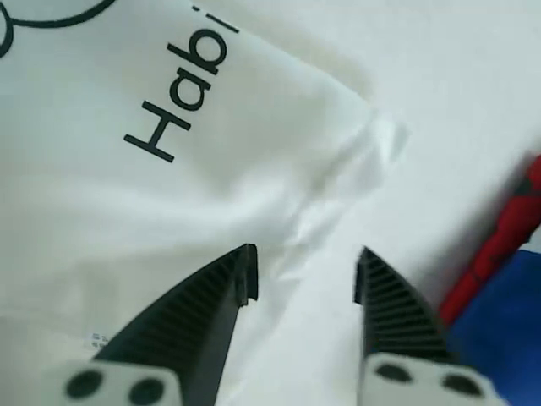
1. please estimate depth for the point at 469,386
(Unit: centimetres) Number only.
7.4
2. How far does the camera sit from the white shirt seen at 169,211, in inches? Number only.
6.6
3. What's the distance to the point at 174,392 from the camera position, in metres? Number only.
0.071
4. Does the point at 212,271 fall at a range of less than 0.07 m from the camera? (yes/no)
No
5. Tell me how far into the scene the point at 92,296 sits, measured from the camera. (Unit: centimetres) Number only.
18.2
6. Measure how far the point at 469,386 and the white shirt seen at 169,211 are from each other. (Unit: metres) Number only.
0.130
